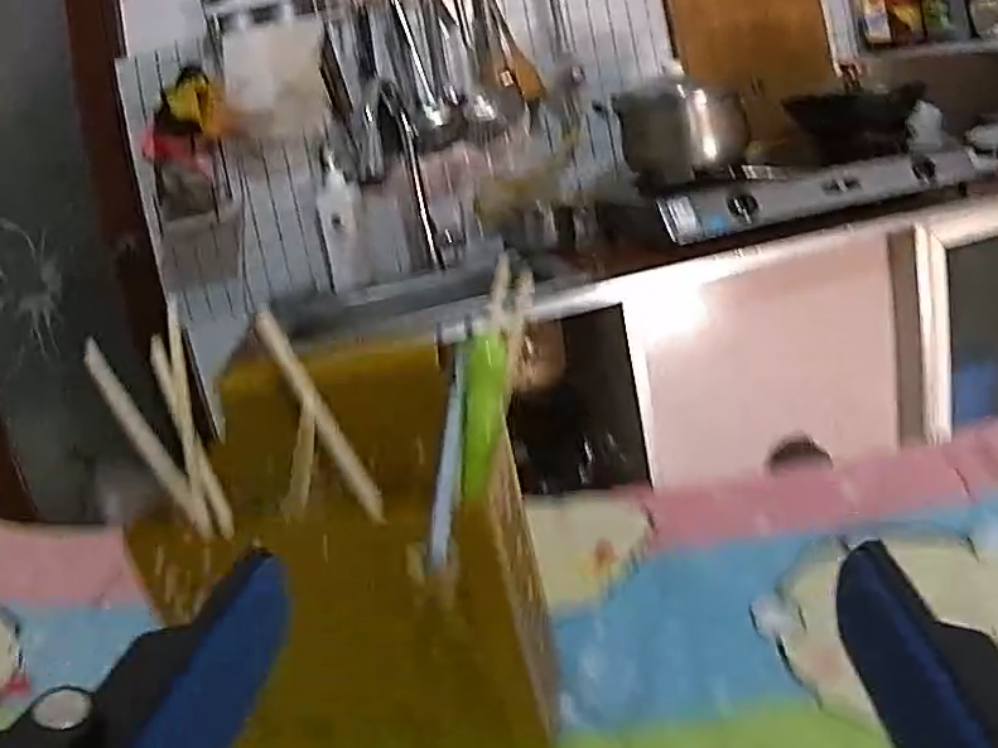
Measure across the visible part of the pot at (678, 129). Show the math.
True size ≈ 24.1 cm
Edge pixels: (619, 145), (744, 111)
Size in pixels = √((744 - 619)² + (145 - 111)²) = 130 px
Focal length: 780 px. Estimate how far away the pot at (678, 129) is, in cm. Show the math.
Depth = focal length × true size / size in pixels = 780 × 24.1 / 130 = 144.6 cm
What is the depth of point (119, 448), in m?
1.58
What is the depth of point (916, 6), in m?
1.72
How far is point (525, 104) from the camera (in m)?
1.56
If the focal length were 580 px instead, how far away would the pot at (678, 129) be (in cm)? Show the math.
Depth = focal length × true size / size in pixels = 580 × 24.1 / 130 = 107.5 cm
